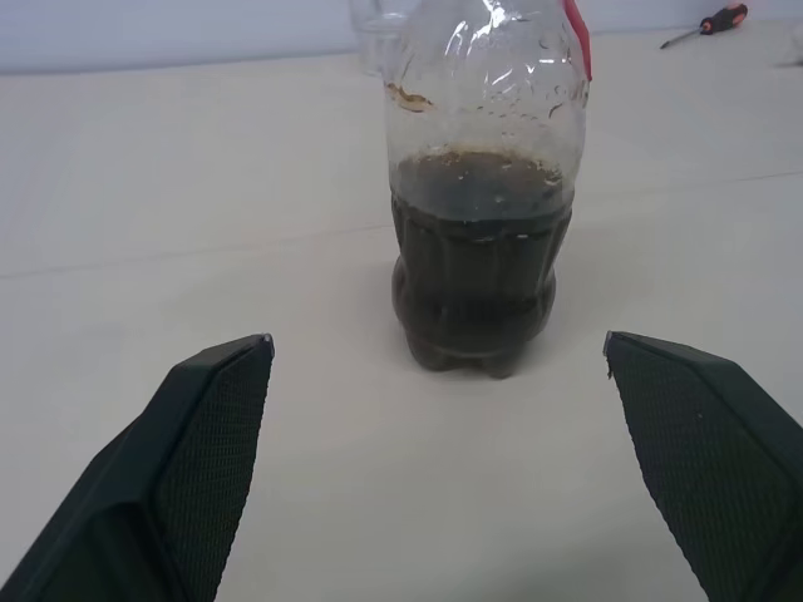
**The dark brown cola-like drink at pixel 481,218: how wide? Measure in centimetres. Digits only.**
6

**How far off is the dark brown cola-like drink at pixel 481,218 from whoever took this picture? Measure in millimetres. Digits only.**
156

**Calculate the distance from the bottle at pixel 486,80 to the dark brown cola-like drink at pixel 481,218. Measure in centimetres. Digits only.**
4

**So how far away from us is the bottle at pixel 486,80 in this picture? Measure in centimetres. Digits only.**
15

